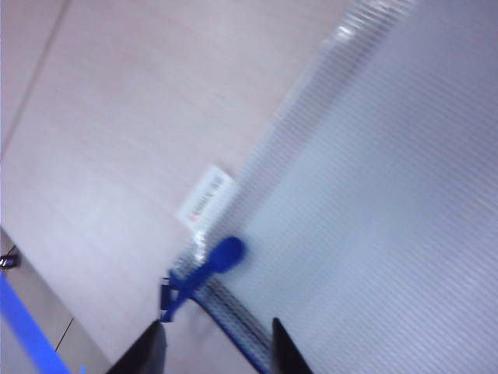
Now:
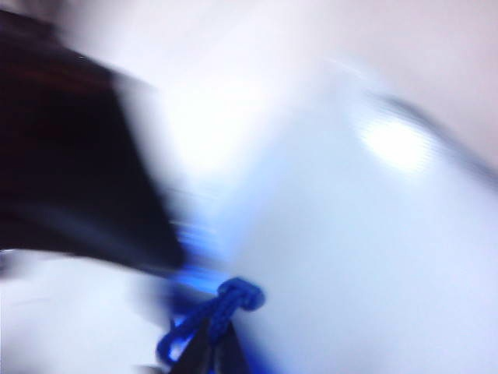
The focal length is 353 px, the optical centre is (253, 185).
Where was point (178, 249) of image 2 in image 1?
moved
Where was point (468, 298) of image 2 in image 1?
out of view
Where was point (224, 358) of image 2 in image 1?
on the gripper
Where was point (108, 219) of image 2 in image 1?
moved
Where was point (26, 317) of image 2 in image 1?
out of view
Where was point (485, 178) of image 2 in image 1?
out of view
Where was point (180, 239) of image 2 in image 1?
moved
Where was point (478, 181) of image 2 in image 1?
out of view
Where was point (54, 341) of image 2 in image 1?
out of view
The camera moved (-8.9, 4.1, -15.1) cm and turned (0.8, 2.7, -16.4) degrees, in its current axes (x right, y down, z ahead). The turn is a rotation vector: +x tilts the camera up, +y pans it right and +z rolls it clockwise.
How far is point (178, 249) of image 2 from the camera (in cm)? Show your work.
In image 1: it moved, so can't triangulate
Estimated depth ≈ 14.7 cm
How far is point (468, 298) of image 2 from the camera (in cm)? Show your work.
In image 1: out of view, so can't triangulate
Estimated depth ≈ 28.5 cm
